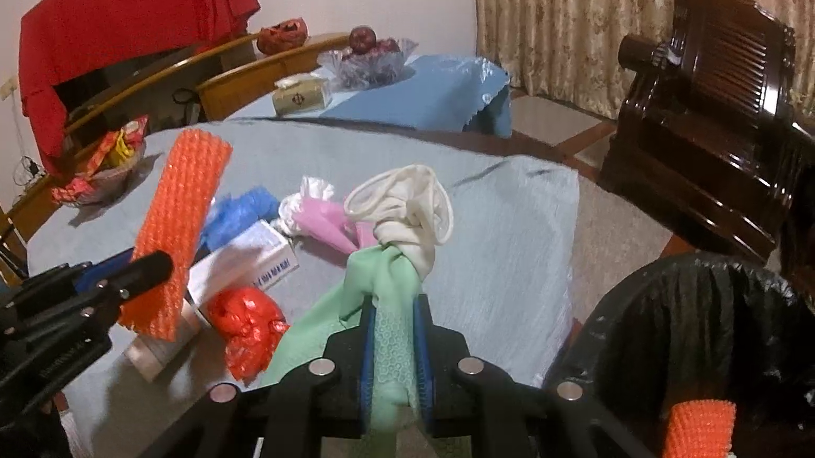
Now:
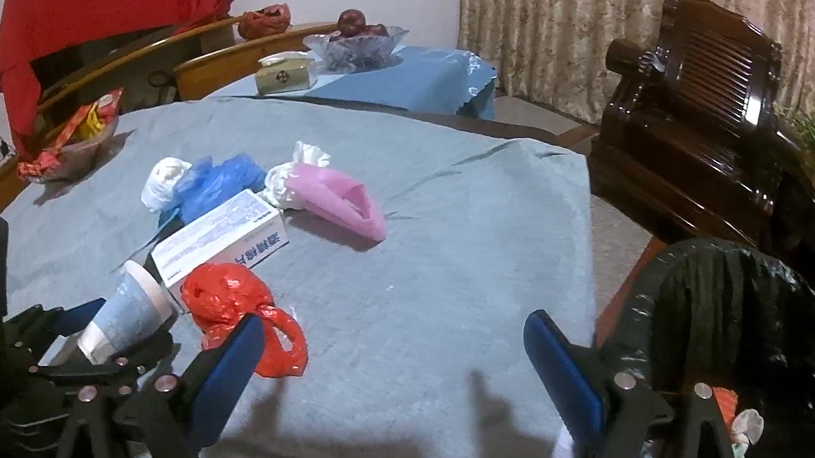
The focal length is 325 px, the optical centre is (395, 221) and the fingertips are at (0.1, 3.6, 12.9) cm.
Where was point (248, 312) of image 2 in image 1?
[262, 327]
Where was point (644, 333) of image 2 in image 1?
[597, 356]
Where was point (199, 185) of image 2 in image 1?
[221, 218]
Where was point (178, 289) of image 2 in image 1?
[206, 309]
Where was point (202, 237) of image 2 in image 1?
[224, 264]
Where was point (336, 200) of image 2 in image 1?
[335, 232]
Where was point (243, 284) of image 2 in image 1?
[258, 305]
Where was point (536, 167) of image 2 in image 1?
[525, 187]
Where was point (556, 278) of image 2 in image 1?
[527, 297]
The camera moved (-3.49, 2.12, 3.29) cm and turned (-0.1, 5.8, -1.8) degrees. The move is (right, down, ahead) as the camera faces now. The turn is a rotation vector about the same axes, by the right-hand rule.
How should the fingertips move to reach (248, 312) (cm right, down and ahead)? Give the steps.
Match in image 1: (262, 327)
Lens distortion: too large to triangulate
Depth by eye ≈ 16.7 cm
Right of the camera ≈ -8.4 cm
Down from the camera ≈ 5.2 cm
From the fingertips = (right, down, depth) - fingertips = (-8.4, 5.2, 16.7) - (0.1, 3.6, 12.9) = (-8.5, 1.6, 3.8) cm
Would closing now pinch that exact spot? no
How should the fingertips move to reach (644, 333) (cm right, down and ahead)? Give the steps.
Match in image 1: (597, 356)
Lens distortion: too large to triangulate
Depth by eye ≈ 13.3 cm
Right of the camera ≈ 13.9 cm
Down from the camera ≈ 6.2 cm
From the fingertips = (right, down, depth) - fingertips = (13.9, 6.2, 13.3) - (0.1, 3.6, 12.9) = (13.8, 2.6, 0.4) cm
Would closing now pinch that exact spot? no
